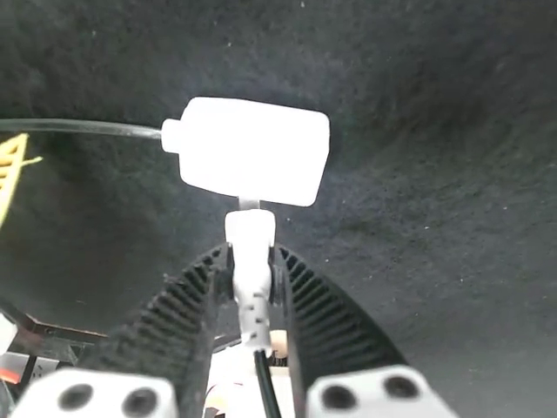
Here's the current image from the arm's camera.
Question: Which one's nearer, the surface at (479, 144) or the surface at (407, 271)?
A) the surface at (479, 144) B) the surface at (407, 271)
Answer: A

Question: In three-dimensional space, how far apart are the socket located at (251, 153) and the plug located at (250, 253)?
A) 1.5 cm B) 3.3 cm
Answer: B

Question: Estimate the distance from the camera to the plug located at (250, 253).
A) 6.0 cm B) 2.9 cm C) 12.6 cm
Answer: C

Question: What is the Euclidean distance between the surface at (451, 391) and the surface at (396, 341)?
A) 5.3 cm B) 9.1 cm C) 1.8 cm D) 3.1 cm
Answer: B

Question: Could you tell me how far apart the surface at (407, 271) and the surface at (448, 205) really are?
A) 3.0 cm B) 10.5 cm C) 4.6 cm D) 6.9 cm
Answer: C

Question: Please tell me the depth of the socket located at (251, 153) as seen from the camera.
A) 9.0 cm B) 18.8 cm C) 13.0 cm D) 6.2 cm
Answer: C

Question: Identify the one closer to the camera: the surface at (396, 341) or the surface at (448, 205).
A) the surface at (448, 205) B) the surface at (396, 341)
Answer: A

